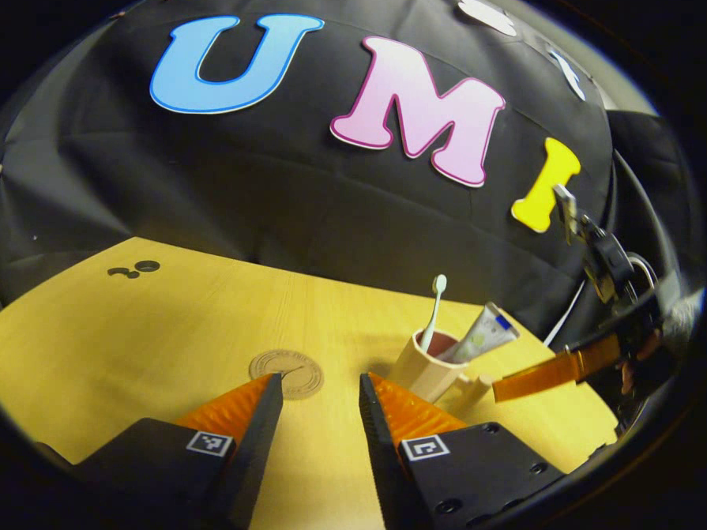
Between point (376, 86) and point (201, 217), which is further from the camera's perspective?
point (201, 217)

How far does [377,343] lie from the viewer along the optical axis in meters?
0.392

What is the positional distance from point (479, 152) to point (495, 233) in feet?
0.778

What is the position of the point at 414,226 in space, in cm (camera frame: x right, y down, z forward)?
(13.5, -9.6, 53.9)

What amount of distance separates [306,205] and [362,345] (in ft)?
1.032

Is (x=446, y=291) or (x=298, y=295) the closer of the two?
(x=298, y=295)

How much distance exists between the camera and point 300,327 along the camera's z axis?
1.233ft

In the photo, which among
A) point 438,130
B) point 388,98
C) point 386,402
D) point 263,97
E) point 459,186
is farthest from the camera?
point 459,186

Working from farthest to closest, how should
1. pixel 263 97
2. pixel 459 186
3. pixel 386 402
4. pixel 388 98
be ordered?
1. pixel 459 186
2. pixel 388 98
3. pixel 263 97
4. pixel 386 402

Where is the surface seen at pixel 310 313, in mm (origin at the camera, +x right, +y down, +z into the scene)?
(-74, 96, 425)

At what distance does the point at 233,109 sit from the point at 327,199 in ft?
0.896

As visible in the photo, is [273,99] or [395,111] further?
[395,111]

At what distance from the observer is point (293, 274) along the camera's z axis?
22.16 inches

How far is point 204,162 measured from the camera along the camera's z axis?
0.389 m

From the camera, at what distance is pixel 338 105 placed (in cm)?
36.9

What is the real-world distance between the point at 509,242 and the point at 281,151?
2.009ft

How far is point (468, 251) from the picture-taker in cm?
59.7

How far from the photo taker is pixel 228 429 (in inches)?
2.84

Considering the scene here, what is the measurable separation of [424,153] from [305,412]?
0.520 meters

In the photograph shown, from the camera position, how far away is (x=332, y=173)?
1.470 ft

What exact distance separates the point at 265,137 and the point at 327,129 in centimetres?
11.4

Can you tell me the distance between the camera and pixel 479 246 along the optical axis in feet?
1.951

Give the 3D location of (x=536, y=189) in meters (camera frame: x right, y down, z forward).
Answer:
(0.500, -0.224, 0.520)
